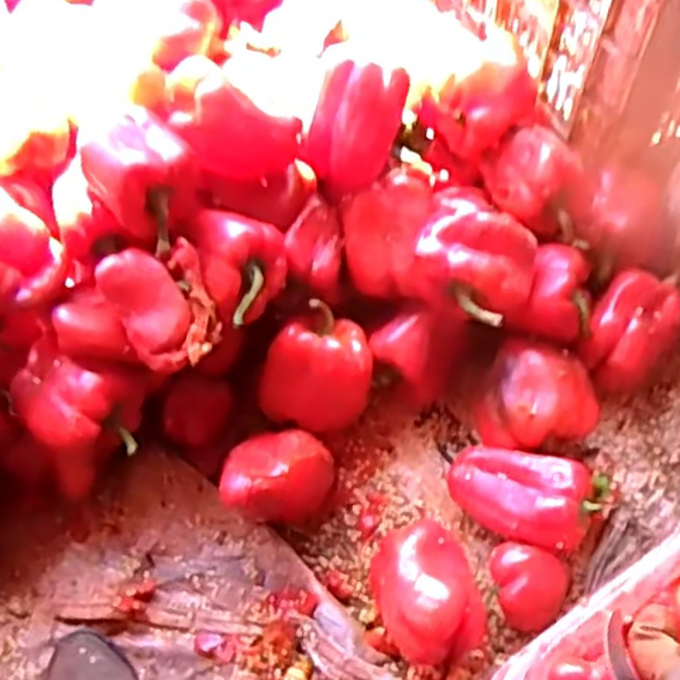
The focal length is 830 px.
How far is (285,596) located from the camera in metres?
0.761

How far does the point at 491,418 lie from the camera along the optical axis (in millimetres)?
776

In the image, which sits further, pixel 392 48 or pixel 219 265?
pixel 392 48

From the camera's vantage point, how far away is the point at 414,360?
0.778 m

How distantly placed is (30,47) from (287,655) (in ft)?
2.201

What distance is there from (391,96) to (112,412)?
14.86 inches

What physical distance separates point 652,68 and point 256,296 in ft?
1.370

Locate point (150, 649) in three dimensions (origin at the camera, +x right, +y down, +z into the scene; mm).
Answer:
(-179, 291, 764)

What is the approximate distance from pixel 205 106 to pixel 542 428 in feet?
1.327

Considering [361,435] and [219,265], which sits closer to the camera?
[219,265]

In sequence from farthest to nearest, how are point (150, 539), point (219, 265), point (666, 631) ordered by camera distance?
point (150, 539)
point (219, 265)
point (666, 631)

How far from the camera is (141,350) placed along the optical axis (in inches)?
27.14

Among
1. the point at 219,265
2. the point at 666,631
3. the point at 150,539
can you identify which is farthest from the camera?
the point at 150,539

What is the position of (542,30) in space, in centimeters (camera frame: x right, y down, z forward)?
(21.1, -32.3, 88.5)

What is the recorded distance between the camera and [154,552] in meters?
0.781

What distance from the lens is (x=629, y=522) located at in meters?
0.783

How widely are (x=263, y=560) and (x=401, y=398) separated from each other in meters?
0.214

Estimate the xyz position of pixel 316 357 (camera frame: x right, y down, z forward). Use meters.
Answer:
(-0.022, 0.017, 0.758)

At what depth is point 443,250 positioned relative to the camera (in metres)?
0.728

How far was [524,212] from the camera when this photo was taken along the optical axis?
0.788 m

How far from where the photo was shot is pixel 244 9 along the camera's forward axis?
33.10 inches

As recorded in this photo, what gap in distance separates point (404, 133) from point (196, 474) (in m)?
0.394

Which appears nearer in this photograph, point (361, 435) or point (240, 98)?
point (240, 98)
